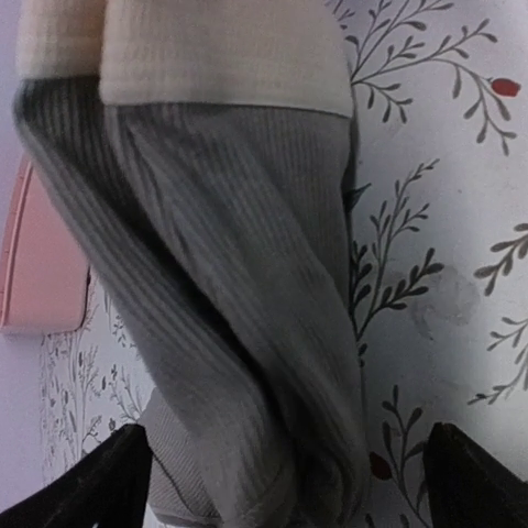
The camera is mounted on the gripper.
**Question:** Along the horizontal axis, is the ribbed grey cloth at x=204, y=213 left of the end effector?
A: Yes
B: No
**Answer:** A

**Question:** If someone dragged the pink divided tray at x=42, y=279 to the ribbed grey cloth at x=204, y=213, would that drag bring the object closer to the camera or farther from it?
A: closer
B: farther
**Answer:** A

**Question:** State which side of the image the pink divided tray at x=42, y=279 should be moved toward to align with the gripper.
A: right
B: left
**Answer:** A

